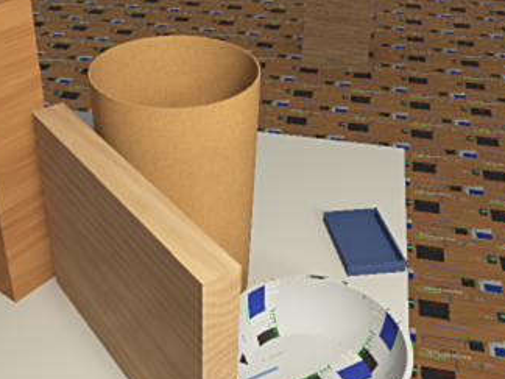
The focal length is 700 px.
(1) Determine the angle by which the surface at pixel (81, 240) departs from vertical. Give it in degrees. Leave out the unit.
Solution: 0
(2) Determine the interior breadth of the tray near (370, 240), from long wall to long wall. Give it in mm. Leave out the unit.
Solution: 44
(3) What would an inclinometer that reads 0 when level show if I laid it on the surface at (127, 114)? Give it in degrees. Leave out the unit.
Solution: 90
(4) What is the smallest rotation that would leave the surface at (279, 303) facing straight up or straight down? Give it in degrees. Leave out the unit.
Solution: 73
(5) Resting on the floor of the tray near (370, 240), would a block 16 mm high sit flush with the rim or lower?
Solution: nope
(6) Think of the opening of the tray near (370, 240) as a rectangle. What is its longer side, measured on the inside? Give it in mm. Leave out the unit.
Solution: 69
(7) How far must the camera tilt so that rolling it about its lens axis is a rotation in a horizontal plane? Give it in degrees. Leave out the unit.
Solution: 55
